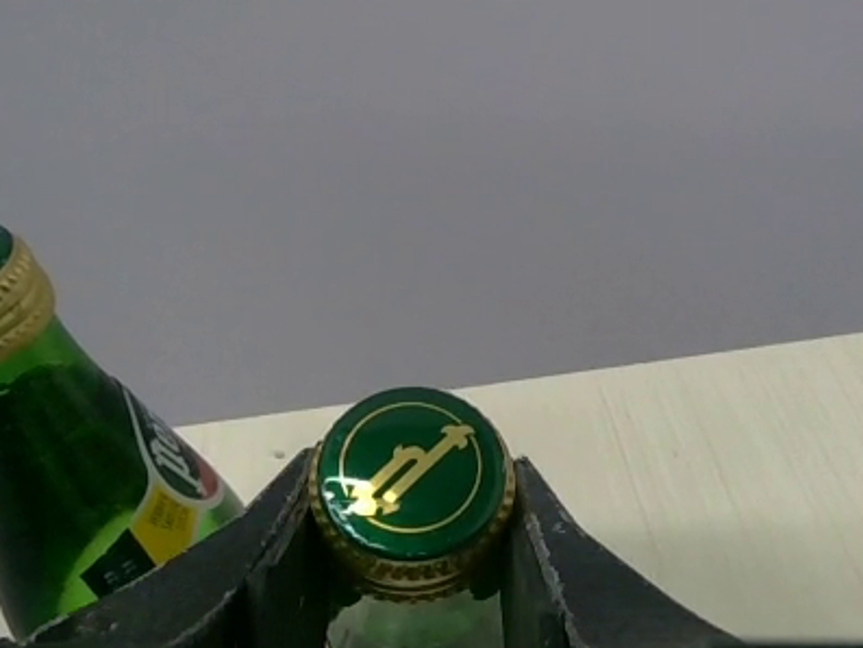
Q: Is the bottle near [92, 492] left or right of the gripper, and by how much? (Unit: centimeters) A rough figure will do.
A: 7 centimeters left, approximately.
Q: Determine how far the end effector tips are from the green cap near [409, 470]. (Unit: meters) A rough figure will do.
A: Looks like 0.03 meters.
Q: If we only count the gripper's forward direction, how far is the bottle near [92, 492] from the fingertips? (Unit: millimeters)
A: 13 millimeters from the fingertips.
